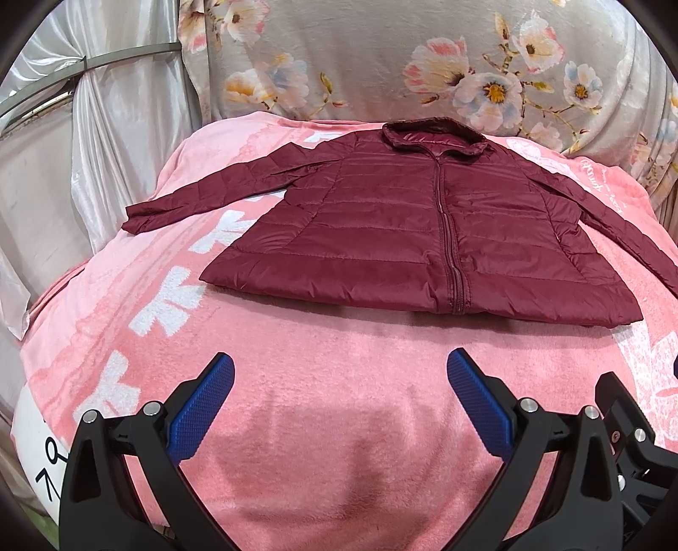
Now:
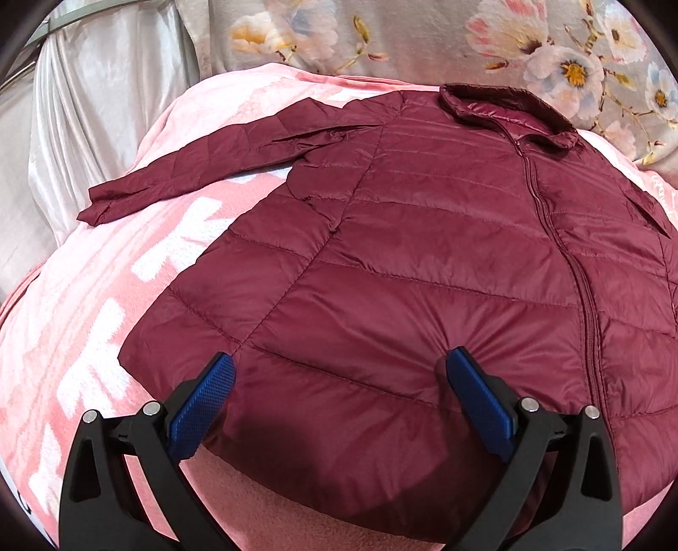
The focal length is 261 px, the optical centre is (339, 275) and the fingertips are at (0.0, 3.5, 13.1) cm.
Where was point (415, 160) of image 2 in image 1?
[359, 179]
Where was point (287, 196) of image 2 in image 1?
[286, 205]
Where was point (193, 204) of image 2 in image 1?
[224, 214]
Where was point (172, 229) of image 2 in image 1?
[213, 227]
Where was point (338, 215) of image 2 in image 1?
[315, 210]
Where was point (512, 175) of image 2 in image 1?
[420, 179]
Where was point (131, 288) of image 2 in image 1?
[192, 258]
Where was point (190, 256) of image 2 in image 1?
[232, 238]
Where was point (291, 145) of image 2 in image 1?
[283, 177]
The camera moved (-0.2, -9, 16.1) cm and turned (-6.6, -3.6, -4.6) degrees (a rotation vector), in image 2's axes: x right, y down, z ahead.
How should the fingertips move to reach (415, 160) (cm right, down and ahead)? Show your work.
Same point in image 1: (359, 179)
Lens distortion: too large to triangulate
Estimated depth ~ 23.7 cm
Right of the camera ~ 7.7 cm
Down from the camera ~ -11.6 cm
From the fingertips = (right, down, depth) - fingertips = (7.7, -11.6, 23.7) - (0.0, 3.5, 13.1) = (7.7, -15.1, 10.6) cm
If I closed now, would that point be between the fingertips? no
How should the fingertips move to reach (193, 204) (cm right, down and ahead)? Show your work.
Same point in image 1: (224, 214)
Lens distortion: too large to triangulate
Estimated depth ~ 25.0 cm
Right of the camera ~ -16.3 cm
Down from the camera ~ -8.0 cm
From the fingertips = (right, down, depth) - fingertips = (-16.3, -8.0, 25.0) - (0.0, 3.5, 13.1) = (-16.3, -11.5, 11.9) cm
If I closed now, would that point be between the fingertips? no
